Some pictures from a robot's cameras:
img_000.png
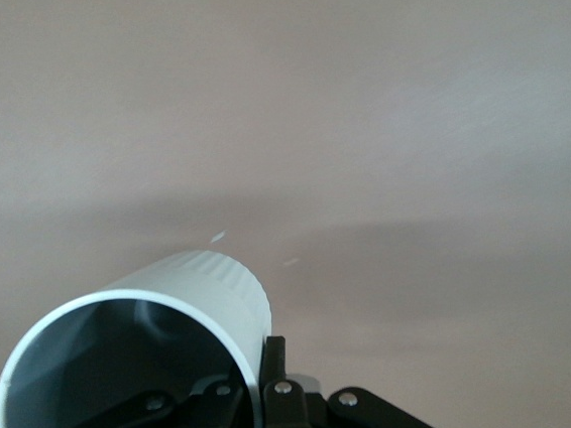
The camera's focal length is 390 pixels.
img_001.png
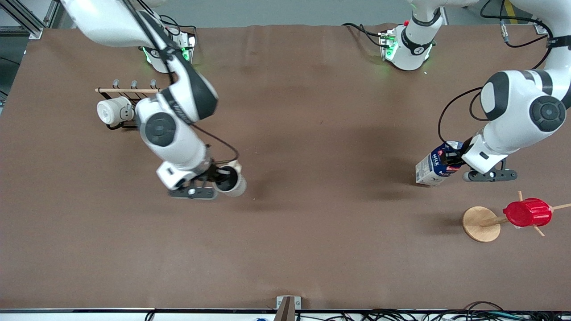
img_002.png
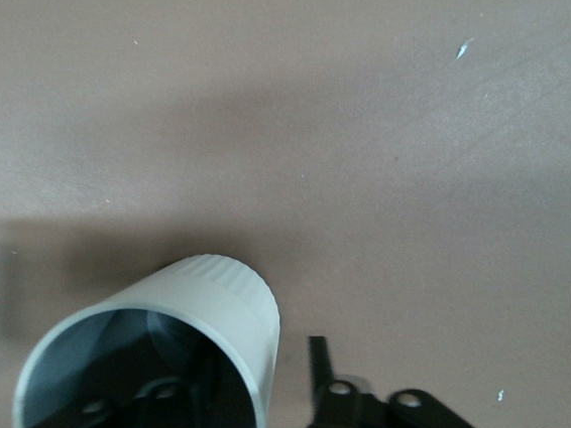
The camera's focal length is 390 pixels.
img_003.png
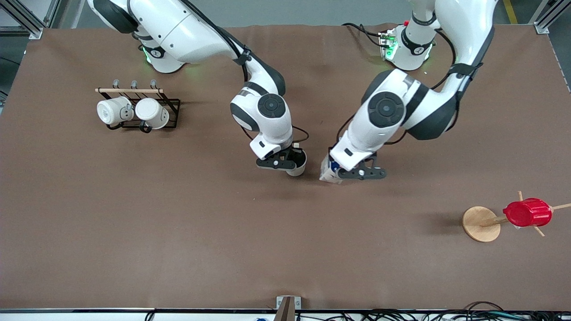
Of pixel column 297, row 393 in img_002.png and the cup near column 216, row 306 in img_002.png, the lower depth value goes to the cup near column 216, row 306 in img_002.png.
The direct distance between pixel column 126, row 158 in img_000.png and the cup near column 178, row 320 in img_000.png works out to 17.2 cm.
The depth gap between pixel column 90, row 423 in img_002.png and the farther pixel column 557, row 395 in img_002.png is 10.4 cm.
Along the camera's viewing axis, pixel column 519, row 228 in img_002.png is 19.9 cm out.
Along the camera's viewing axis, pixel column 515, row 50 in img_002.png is 19.1 cm out.
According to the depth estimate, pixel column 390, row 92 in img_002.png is 19.7 cm from the camera.
